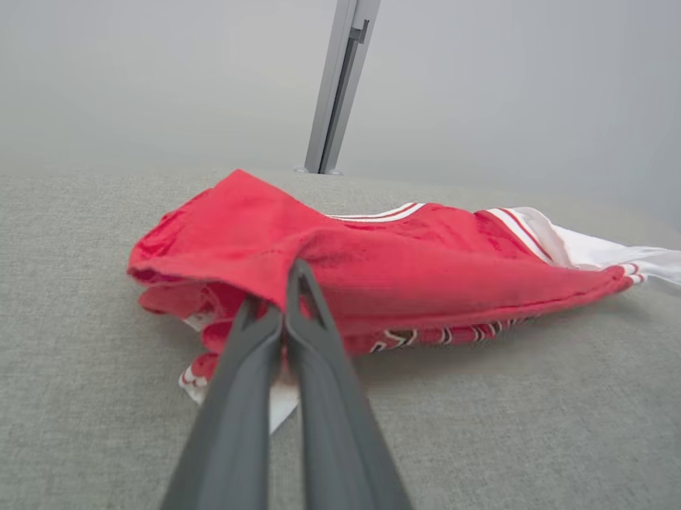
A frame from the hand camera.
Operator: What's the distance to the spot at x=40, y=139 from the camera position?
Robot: 573 mm
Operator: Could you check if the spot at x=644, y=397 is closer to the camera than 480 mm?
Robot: yes
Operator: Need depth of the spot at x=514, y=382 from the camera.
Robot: 232 mm
